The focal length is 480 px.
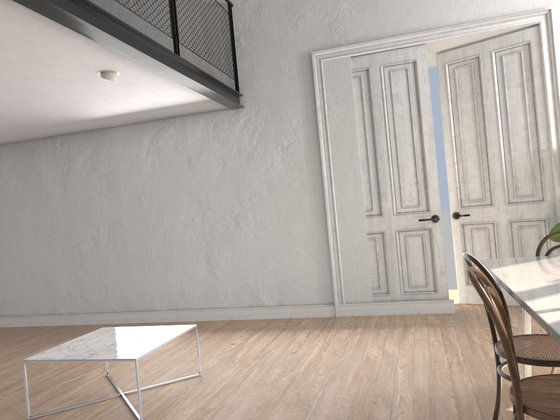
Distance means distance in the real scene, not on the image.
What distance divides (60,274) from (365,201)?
405 centimetres

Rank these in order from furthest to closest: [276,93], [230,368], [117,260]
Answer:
[117,260] → [276,93] → [230,368]

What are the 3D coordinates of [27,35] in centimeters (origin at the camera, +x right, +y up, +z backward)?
(-159, 113, -306)

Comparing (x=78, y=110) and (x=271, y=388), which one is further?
(x=78, y=110)

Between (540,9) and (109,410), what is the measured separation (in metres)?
5.18

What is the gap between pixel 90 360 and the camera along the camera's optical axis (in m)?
3.03

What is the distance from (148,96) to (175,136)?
1099mm

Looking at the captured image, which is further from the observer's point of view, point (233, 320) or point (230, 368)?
point (233, 320)

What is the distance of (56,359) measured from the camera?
311 cm

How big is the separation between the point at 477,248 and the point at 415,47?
88.6 inches

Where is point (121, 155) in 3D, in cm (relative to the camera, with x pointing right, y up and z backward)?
(-199, 74, -606)

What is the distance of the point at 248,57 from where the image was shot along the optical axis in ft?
18.3

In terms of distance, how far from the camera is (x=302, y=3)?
17.7 feet

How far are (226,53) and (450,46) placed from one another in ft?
8.21

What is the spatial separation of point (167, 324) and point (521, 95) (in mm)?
4636

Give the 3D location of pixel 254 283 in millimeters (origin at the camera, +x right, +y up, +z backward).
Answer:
(-295, -799, -5627)

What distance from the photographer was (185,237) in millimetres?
5853

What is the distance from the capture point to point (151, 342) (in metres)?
3.32

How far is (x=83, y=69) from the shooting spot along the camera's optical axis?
381cm

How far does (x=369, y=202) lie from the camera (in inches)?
208

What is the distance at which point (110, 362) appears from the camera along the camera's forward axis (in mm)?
4363

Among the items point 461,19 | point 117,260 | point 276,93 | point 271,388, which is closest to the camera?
point 271,388
